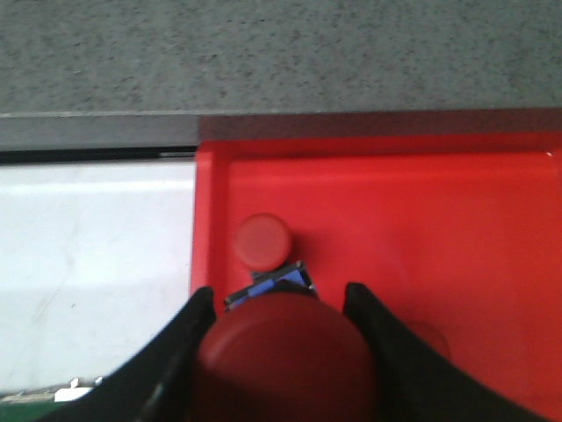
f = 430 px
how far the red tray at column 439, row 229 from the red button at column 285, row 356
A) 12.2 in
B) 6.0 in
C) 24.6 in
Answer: A
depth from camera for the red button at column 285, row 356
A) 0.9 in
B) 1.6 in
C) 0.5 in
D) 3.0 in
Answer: D
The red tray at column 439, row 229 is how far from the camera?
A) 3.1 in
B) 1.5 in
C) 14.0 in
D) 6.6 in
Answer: C
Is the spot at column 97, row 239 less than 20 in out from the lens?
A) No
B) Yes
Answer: B
